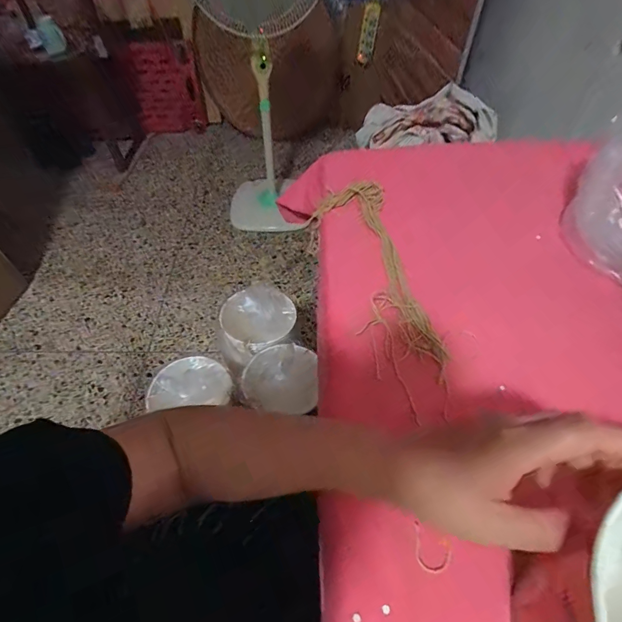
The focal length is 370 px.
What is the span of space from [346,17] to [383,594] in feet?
8.08

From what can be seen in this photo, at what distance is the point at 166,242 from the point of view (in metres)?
1.68

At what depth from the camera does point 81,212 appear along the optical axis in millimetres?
1930

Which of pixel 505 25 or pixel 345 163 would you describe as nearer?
pixel 345 163

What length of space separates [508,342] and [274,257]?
3.268ft

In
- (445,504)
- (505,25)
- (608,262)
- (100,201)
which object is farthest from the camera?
(100,201)

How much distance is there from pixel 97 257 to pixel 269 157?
3.023 ft

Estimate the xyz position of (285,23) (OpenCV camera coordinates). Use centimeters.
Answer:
(-8.9, -98.1, 132.7)

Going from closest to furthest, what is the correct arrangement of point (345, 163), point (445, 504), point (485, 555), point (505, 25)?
point (445, 504) → point (485, 555) → point (345, 163) → point (505, 25)

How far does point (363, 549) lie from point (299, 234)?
1.49 metres

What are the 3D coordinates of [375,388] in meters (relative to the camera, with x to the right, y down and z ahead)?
(0.063, 0.076, 0.362)

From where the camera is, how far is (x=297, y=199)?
0.70 metres

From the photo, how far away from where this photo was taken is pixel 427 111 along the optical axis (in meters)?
1.10

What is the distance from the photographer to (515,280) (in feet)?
2.73

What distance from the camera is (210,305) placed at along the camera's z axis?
4.666ft

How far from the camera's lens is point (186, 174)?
2.12 meters

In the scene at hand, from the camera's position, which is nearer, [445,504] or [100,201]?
[445,504]

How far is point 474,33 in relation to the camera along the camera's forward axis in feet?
4.03

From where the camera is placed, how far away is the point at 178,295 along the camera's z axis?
4.774 ft

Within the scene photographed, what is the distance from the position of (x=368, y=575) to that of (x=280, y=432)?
0.12 m

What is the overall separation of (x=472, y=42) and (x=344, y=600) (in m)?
1.52

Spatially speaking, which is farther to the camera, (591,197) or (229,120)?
(229,120)

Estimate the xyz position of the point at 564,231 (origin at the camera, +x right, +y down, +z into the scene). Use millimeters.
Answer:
(349, -109, 537)
